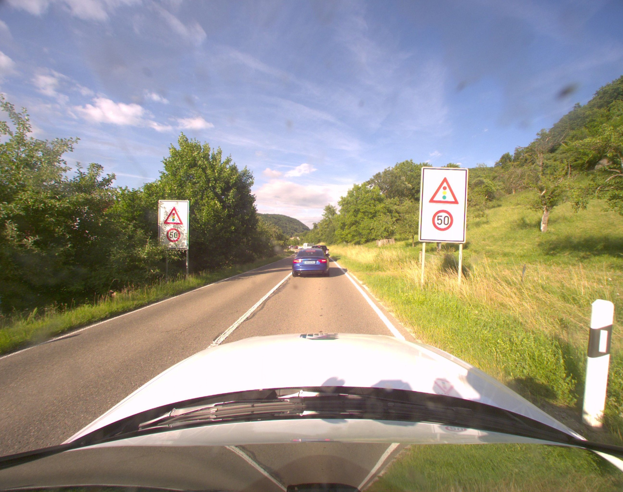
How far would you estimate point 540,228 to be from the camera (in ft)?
61.1

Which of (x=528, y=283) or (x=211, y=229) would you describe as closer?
(x=528, y=283)

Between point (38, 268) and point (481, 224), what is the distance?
3791cm

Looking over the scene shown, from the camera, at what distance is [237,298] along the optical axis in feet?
22.4

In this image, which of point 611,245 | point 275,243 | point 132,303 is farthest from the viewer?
point 275,243

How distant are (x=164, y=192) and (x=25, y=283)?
6.88m

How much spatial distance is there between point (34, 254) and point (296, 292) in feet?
23.1

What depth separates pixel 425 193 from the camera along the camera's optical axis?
635 centimetres

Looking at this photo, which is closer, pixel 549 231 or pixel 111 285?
pixel 111 285

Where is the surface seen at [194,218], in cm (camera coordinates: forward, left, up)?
(1249, 651, 140)

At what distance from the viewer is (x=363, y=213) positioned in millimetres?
43687

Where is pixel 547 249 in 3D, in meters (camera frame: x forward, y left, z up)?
(13.00, -12.94, -0.30)

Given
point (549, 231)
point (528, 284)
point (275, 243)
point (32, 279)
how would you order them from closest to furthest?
point (528, 284), point (32, 279), point (549, 231), point (275, 243)

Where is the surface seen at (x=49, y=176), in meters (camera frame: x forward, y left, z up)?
(6.69, 7.65, 1.92)

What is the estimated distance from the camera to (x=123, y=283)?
799 cm

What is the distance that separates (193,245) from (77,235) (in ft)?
13.7

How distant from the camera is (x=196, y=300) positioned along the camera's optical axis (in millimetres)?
6586

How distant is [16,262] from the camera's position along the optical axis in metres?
6.06

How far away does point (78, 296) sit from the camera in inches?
287

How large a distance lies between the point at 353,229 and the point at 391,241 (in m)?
8.46

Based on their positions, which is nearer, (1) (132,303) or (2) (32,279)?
(1) (132,303)

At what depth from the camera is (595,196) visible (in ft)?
27.9

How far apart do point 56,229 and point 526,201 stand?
90.0 ft
